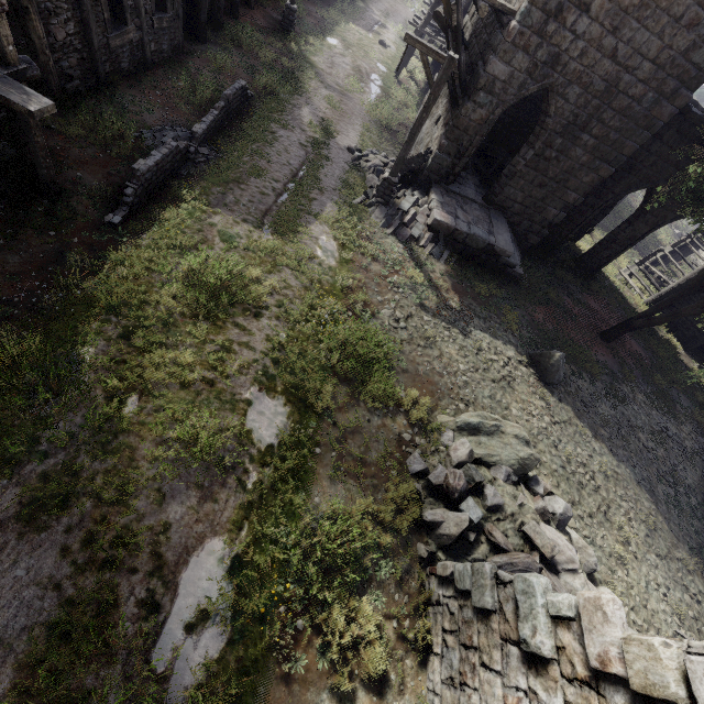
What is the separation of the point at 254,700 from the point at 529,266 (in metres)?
16.6

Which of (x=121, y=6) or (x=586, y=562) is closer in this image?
(x=586, y=562)

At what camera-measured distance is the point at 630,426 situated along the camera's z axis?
11.8 meters

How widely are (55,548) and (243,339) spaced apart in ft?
13.8

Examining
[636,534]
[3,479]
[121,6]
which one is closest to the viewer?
[3,479]

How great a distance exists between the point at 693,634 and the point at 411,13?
45256 mm

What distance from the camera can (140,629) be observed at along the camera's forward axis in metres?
4.19

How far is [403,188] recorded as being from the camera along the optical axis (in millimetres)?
13734

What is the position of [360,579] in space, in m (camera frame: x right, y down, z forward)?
(0.12, 3.44, 5.33)

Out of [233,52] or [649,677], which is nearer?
[649,677]

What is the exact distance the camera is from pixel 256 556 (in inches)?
202

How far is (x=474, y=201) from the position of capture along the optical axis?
14008 mm

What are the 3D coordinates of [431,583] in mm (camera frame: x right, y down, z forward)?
(1316, 3821, 5809)

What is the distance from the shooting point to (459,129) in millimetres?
12000

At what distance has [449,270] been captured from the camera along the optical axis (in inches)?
492

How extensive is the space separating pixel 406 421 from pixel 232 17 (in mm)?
22232

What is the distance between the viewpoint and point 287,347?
7.55 m

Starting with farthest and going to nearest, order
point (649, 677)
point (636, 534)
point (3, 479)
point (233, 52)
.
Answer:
point (233, 52)
point (636, 534)
point (3, 479)
point (649, 677)

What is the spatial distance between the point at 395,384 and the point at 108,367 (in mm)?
5657

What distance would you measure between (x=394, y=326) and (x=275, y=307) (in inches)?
127

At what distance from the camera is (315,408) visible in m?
7.05

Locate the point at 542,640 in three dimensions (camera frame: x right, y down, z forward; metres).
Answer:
(2.00, 3.03, 3.69)

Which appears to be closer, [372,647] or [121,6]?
[372,647]
